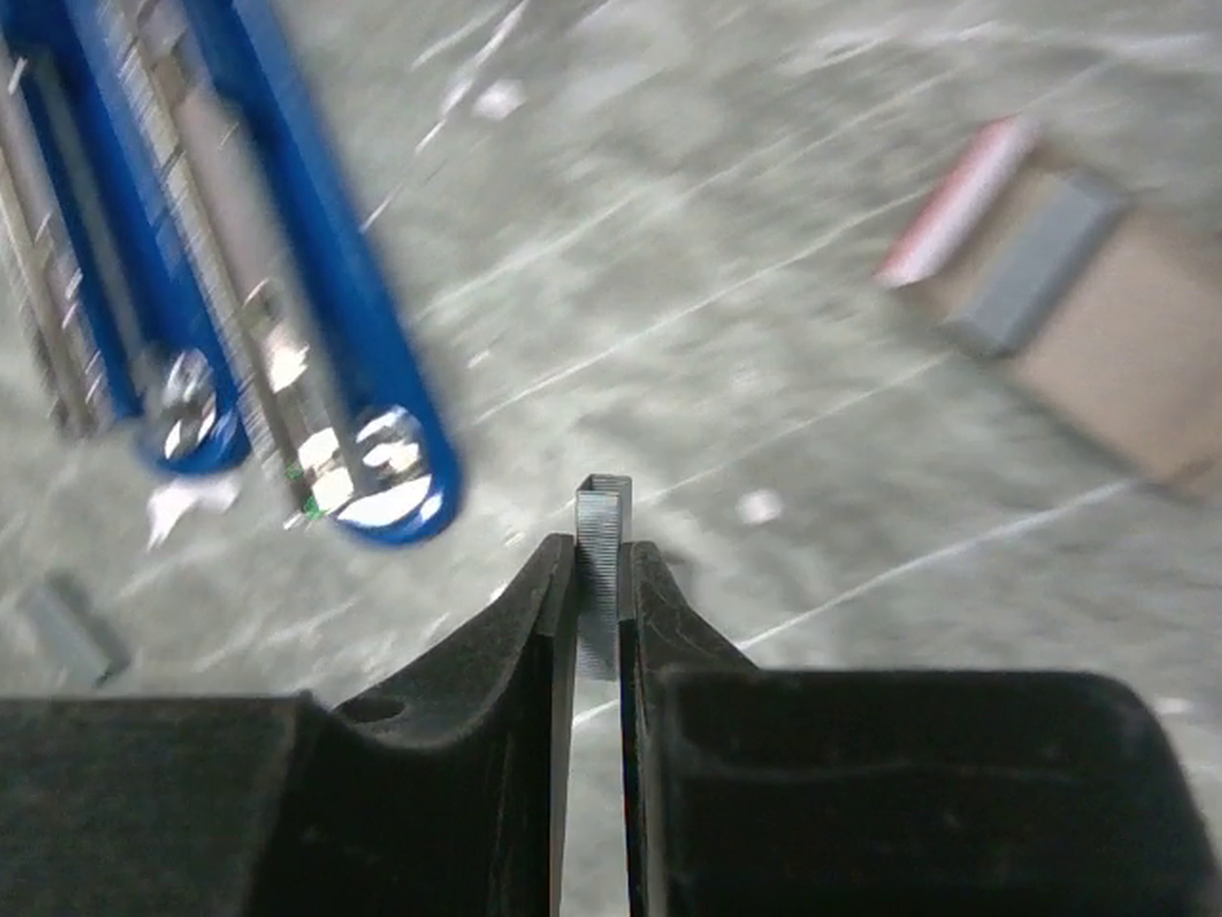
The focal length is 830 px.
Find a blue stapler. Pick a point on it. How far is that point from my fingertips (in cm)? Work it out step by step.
Where the fingertips would meet: pixel (603, 559), depth ≈ 14.9 cm
Blue stapler: pixel (285, 381), depth ≈ 18.2 cm
Ahead = object depth − fingertip depth = 18.2 − 14.9 = 3.3 cm
Right of the fingertips ≈ -7.1 cm
Down from the fingertips ≈ -3.5 cm
Total distance = √(ahead² + right² + down²) = √(3.3² + (-7.1)² + (-3.5)²) = 8.6 cm
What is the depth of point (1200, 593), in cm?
17.3
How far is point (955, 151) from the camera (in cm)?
17.3
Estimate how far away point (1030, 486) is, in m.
0.178
